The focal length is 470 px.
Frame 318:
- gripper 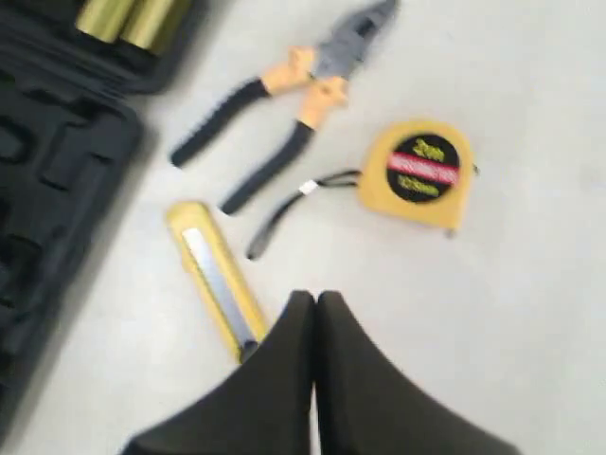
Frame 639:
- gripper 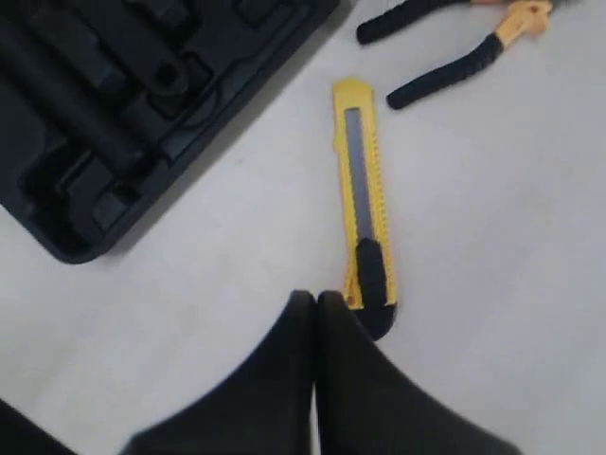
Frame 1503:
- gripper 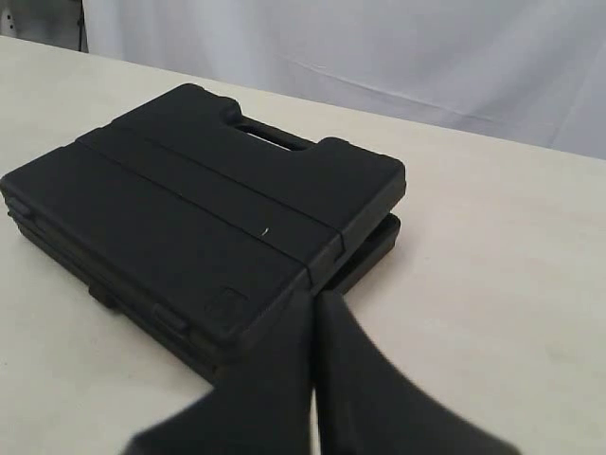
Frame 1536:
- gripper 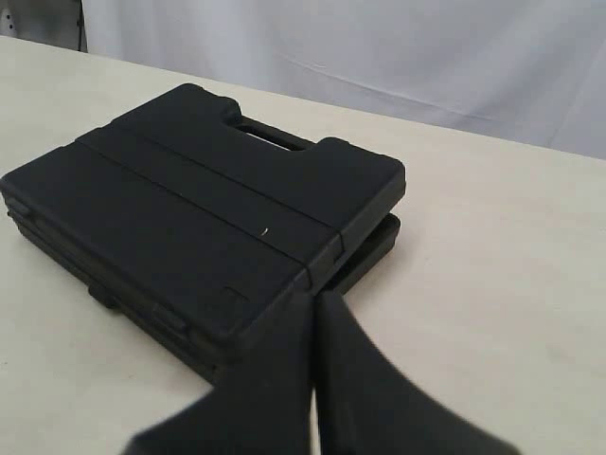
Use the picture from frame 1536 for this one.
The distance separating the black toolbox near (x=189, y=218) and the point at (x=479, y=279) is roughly 24.7 centimetres.
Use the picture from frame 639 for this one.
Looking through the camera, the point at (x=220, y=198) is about 27.9 centimetres away.
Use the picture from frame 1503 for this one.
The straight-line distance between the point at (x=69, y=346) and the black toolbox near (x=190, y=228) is 11.3 centimetres.
